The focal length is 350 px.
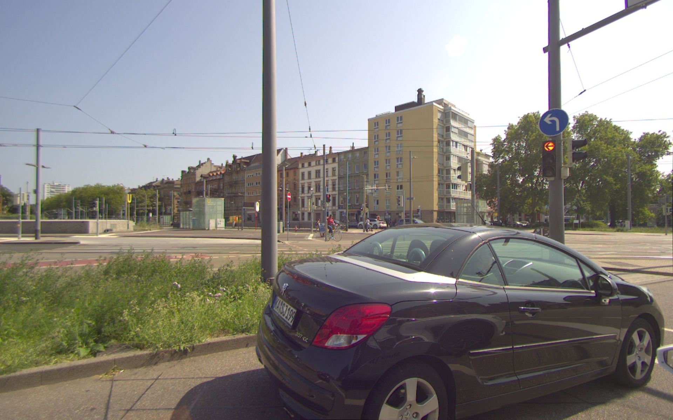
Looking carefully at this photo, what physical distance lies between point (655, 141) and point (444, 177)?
36.6m

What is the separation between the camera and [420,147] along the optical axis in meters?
66.6

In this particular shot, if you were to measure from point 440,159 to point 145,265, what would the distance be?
221 feet

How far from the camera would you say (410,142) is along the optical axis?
6791 cm

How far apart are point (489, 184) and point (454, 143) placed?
12.1 m

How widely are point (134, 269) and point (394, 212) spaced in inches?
2611

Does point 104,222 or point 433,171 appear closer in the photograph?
point 104,222

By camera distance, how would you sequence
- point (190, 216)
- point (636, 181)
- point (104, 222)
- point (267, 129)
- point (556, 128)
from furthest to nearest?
1. point (636, 181)
2. point (190, 216)
3. point (104, 222)
4. point (556, 128)
5. point (267, 129)

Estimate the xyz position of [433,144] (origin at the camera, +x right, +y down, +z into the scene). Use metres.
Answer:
(18.02, -12.40, 65.73)

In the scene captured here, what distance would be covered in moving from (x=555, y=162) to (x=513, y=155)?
200 ft

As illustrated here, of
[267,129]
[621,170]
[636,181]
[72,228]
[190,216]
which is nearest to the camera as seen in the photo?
[267,129]

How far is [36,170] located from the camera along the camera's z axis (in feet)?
75.3

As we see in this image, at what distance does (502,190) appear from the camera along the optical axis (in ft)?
205

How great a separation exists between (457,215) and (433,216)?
627 inches

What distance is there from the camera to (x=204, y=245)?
17864 millimetres

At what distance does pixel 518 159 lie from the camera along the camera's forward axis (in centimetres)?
6081

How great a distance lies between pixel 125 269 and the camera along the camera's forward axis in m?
6.06

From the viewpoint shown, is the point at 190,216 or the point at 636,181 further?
the point at 636,181

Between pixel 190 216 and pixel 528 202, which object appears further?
pixel 528 202

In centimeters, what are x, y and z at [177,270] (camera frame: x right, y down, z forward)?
(-289, 98, 616)

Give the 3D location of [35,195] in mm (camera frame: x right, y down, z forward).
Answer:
(-20130, -1083, 22902)

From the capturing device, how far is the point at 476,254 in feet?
9.55

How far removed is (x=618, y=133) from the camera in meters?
66.9
